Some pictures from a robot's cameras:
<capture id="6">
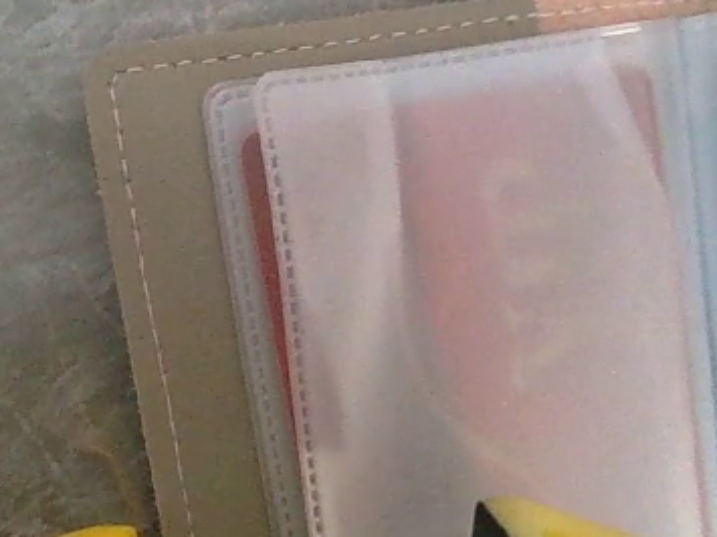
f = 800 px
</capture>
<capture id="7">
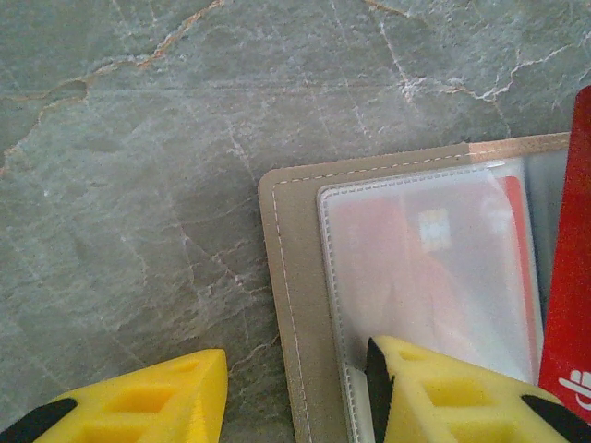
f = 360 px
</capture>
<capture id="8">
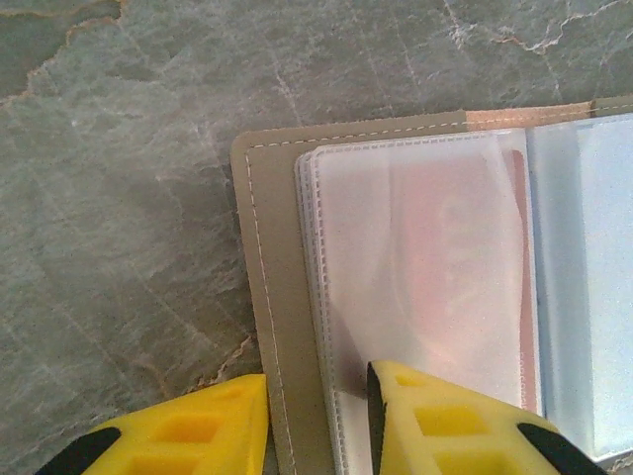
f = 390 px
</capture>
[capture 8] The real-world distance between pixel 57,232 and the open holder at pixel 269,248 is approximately 4.7 centimetres.
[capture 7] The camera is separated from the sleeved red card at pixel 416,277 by 10.1 centimetres.
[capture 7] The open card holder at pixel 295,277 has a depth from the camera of 9.8 centimetres.
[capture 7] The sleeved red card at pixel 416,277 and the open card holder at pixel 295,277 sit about 3.4 centimetres from each other.
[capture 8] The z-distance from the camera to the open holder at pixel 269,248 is 9.4 centimetres.
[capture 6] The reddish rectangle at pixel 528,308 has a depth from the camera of 10.9 centimetres.
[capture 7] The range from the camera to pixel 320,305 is 9.9 centimetres.
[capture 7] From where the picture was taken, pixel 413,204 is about 10.2 centimetres away.
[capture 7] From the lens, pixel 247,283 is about 9.6 centimetres away.
